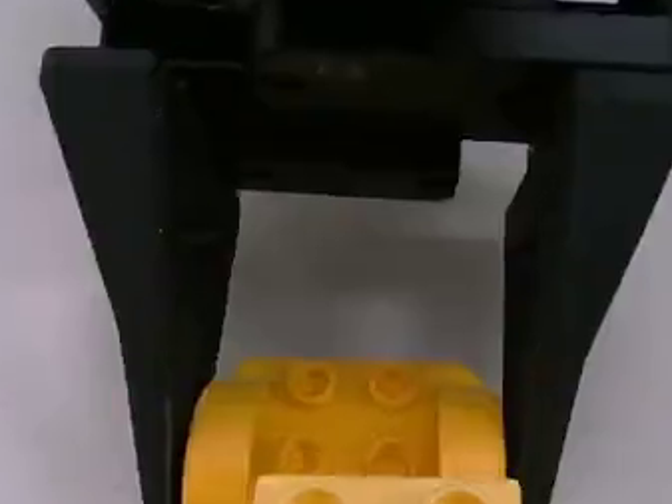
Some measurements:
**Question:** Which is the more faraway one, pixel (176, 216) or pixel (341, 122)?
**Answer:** The more distant is pixel (341, 122).

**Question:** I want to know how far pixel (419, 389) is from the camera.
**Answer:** Close to 0.134 m.

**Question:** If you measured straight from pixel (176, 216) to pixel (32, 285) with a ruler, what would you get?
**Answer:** Best guess: 0.084 m.

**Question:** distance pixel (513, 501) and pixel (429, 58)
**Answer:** I'd say 0.067 m.

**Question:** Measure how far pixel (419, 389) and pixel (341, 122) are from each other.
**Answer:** About 0.053 m.

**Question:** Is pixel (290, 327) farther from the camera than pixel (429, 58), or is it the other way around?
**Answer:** My answer is pixel (290, 327).

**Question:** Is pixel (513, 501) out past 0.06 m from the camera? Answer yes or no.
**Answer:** Yes

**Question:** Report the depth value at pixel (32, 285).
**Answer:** Depth: 0.197 m.

